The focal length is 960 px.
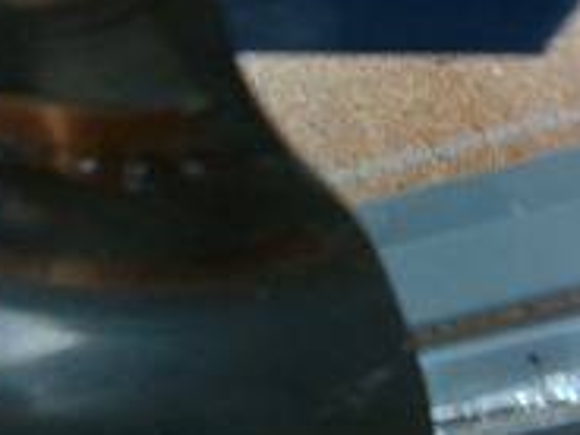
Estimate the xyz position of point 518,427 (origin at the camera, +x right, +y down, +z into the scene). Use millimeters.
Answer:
(32, 30, 135)

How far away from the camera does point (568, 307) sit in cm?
14.3

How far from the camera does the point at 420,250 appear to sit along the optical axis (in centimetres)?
15.2

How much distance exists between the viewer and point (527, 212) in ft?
0.492

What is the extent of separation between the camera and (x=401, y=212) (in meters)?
0.155

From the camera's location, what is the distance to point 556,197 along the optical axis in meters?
0.150

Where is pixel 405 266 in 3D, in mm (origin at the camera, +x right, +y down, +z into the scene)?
(18, 8, 152)

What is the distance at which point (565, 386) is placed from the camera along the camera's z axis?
132 millimetres

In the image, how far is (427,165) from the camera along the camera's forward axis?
22.0cm

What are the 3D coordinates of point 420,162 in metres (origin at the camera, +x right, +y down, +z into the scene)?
(0.030, -0.013, 0.220)

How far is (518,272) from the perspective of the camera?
14.8 cm

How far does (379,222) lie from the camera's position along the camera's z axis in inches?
6.11
